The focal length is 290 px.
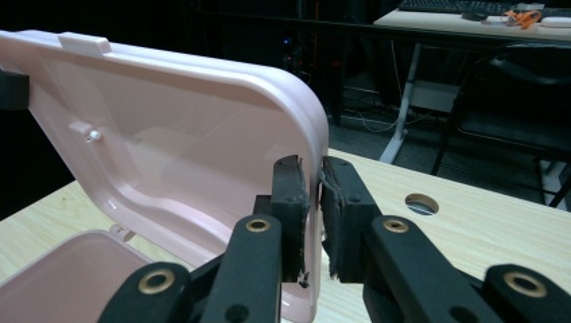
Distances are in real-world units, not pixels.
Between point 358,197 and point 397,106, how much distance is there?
2.120 meters

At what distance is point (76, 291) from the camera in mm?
260

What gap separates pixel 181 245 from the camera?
8.94 inches

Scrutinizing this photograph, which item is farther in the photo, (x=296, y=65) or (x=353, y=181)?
(x=296, y=65)

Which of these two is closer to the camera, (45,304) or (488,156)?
(45,304)

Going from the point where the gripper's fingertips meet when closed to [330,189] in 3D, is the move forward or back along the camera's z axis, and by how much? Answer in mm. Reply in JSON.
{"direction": "back", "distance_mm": 26}

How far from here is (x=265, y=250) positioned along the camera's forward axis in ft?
0.201

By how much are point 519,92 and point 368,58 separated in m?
1.165

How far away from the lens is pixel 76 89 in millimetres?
193

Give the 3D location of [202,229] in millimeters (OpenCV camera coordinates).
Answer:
(-59, 49, 212)

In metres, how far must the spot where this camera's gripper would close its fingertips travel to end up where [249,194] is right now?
0.074

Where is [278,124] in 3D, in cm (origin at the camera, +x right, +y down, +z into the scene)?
(-0.3, -1.7, 13.2)

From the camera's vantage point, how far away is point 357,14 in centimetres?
171.4

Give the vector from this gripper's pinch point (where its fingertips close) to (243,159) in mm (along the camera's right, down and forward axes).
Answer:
(-32, -10, 53)

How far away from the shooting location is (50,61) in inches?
7.10

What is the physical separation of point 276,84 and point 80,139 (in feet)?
0.631

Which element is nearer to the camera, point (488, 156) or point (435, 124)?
point (488, 156)

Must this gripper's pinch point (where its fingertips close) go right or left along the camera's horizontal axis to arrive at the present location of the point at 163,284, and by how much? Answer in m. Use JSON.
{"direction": "left", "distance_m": 0.032}

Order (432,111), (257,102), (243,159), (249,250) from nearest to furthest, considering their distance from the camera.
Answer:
(249,250)
(257,102)
(243,159)
(432,111)

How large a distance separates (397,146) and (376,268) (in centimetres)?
173.8

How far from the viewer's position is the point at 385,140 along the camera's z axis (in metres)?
1.789

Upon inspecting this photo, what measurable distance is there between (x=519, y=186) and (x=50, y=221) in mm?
1790

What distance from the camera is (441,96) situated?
1499 millimetres

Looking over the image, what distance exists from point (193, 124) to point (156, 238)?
4.59 inches

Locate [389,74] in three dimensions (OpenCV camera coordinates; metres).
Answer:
(0.712, -0.590, 1.964)

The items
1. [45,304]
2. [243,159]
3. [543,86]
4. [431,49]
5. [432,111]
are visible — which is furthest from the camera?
[432,111]

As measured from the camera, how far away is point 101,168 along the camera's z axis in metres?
0.228
